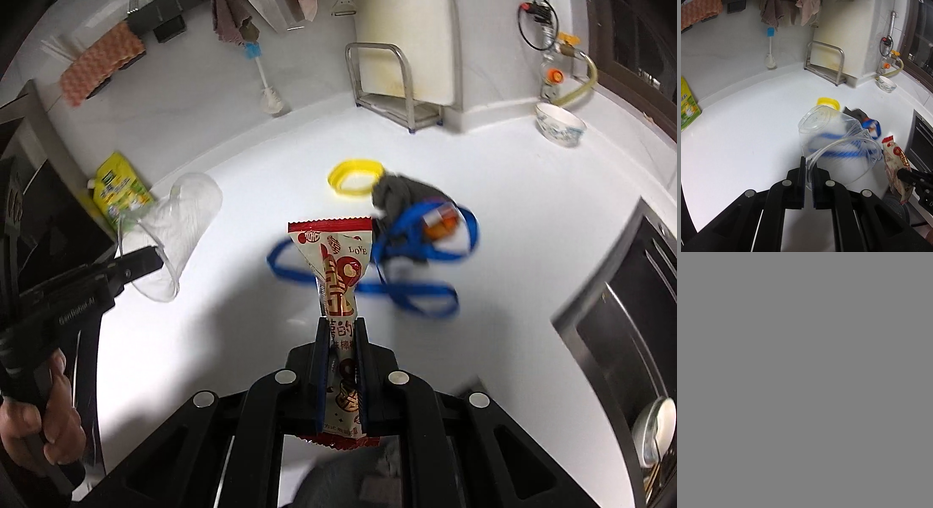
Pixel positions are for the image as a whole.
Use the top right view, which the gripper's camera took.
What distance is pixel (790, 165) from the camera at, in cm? Looks like 24.1 cm.
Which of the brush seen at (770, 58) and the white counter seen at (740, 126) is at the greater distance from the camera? That would be the brush.
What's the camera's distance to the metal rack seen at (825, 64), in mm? Roughly 478 mm.
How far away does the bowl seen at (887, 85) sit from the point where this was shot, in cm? Roughly 49.2 cm.
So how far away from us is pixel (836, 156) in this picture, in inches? About 5.8 in.
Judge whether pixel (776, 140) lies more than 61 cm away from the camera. no
